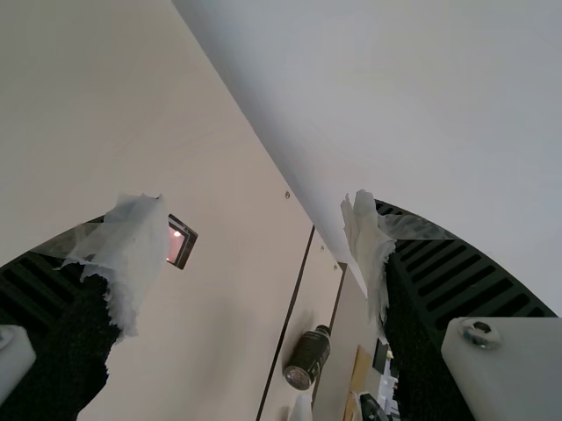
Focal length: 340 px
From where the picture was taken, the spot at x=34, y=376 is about 6.6 centimeters away.
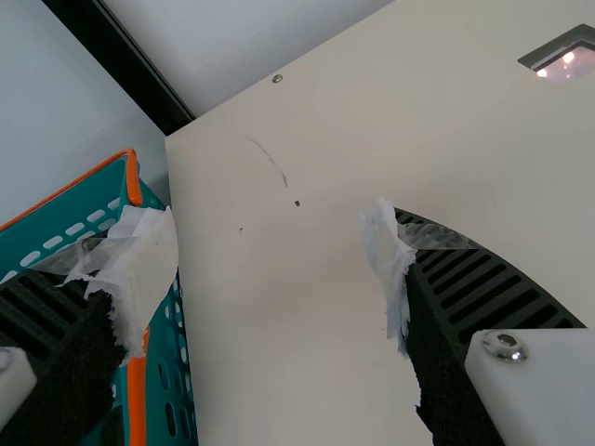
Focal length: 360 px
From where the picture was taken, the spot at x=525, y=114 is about 29.2 centimeters away.
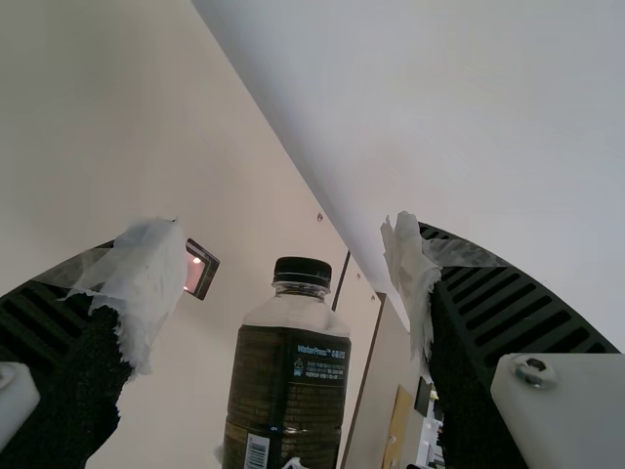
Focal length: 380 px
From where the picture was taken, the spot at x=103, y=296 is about 8.9 centimeters away.
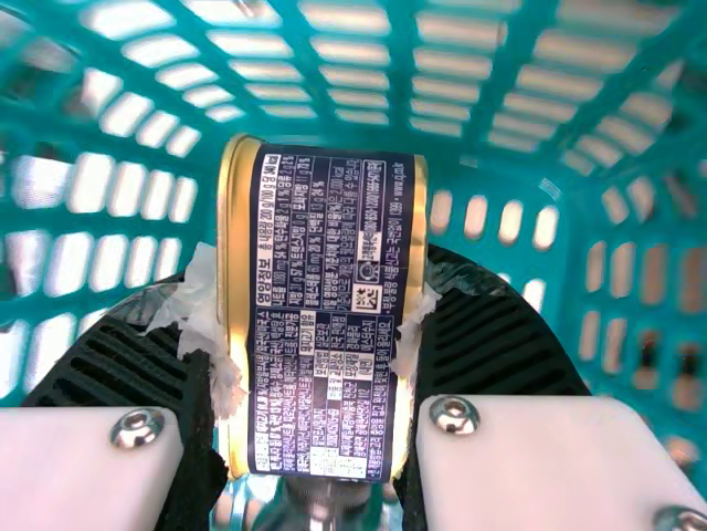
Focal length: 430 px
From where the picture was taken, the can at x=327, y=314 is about 10.1 centimeters away.
